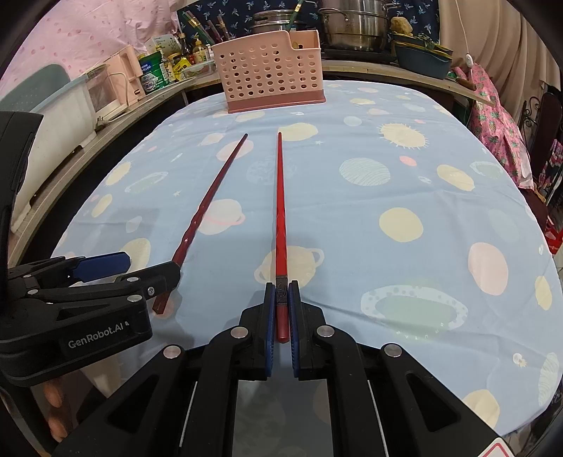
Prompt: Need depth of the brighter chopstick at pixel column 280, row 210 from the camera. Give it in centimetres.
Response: 16.9 cm

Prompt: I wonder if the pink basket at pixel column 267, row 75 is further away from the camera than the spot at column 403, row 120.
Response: yes

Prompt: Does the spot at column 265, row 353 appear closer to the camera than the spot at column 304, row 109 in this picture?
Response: yes

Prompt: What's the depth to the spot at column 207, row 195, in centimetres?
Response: 19.9 cm

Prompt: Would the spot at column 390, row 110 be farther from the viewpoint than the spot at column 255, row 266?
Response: yes

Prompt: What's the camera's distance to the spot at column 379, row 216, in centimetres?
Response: 15.5 cm

